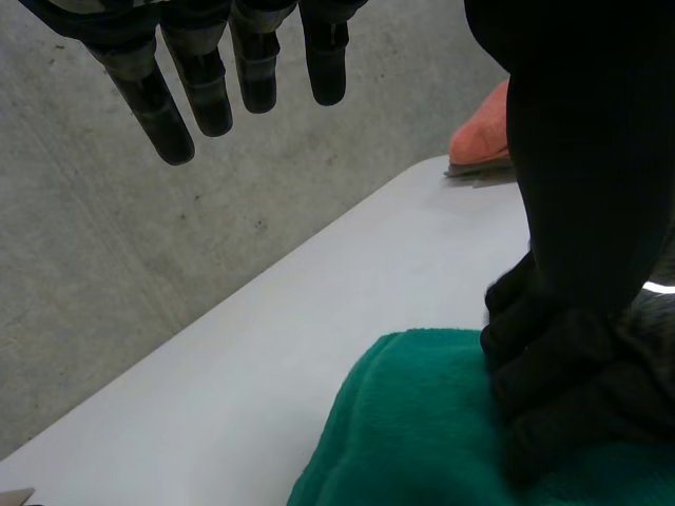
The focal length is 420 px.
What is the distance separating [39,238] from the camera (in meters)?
0.542

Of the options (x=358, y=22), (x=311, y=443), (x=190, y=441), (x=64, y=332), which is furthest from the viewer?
(x=358, y=22)

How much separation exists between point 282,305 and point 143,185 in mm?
283

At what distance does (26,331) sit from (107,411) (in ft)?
0.509

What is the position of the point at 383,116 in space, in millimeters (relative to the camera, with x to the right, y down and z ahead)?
(99, -311, 916)

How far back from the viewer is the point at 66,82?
0.556 meters

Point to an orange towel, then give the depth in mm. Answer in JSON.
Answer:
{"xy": [480, 138], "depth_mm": 612}

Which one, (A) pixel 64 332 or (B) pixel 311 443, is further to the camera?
(A) pixel 64 332

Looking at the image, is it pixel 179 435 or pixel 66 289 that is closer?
pixel 179 435

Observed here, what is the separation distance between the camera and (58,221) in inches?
21.83

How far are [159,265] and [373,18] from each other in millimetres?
688

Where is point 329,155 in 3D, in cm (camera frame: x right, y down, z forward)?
(-1.8, -20.3, 82.9)

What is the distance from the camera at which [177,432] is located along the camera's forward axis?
394 mm

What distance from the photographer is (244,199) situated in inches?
28.32

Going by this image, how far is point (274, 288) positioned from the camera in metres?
0.632

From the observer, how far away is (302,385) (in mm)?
374

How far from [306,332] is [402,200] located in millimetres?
371

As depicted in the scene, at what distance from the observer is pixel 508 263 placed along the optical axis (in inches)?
16.04
